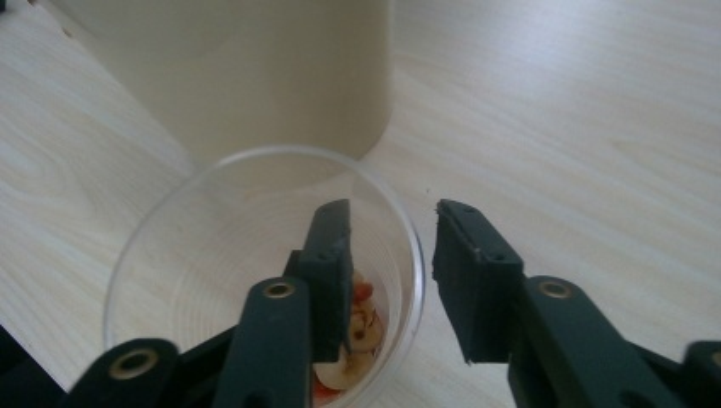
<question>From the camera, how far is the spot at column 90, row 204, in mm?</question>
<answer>213 mm</answer>
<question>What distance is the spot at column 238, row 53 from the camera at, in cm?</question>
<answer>13.1 cm</answer>
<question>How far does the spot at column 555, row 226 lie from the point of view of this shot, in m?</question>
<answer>0.188 m</answer>
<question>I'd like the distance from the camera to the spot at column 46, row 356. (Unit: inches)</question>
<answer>6.8 in</answer>
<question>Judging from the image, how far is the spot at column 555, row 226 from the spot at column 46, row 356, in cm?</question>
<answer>25.5 cm</answer>
